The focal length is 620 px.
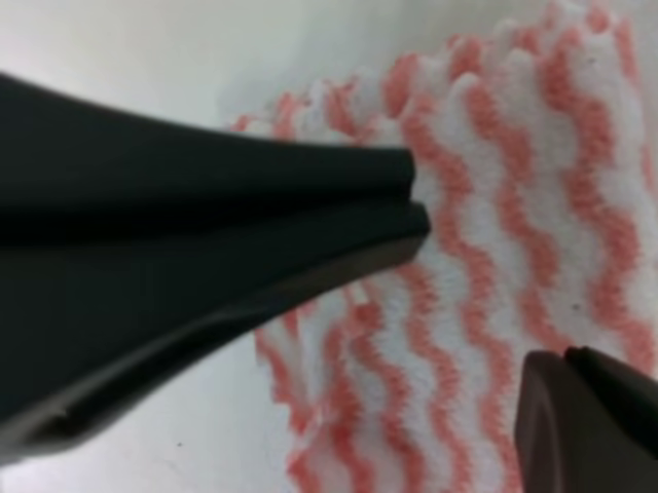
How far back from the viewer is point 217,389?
198 millimetres

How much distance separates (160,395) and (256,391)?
0.124 feet

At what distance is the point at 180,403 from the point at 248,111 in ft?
0.319

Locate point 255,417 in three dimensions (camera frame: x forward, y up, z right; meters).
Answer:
(0.194, -0.047, -0.019)

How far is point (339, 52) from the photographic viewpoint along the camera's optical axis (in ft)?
0.516

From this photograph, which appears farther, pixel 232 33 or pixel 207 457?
pixel 207 457

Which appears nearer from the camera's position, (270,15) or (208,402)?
(270,15)

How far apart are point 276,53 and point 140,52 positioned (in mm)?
44

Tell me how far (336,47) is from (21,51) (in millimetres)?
109

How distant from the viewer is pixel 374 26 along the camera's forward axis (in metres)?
0.152

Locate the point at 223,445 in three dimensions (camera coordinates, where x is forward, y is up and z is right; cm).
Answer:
(20.2, -5.8, -3.0)

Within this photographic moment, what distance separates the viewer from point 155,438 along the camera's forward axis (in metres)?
0.214

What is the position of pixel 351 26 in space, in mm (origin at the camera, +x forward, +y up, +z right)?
(155, 59, 8)

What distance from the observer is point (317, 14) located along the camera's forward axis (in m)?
0.158

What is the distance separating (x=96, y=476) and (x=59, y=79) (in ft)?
0.457

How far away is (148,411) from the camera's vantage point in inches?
8.38

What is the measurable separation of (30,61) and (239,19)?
0.078 m

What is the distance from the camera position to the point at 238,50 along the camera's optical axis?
6.65 inches

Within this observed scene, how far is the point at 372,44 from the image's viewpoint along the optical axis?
0.503ft

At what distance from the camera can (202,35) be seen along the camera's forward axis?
0.172m
